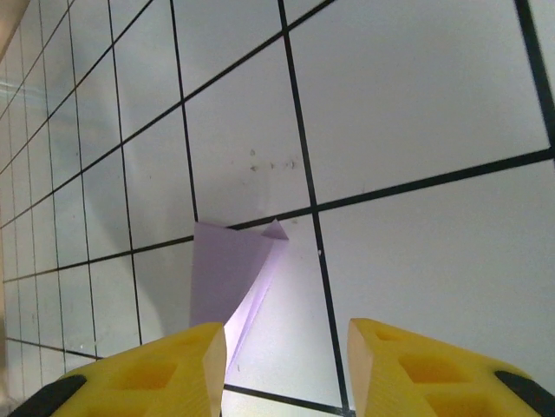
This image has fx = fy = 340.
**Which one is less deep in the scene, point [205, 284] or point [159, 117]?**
point [205, 284]

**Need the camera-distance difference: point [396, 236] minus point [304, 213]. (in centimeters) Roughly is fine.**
-3

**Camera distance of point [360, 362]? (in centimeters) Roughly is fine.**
8

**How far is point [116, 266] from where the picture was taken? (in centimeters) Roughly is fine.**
32

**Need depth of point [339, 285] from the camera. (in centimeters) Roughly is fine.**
17

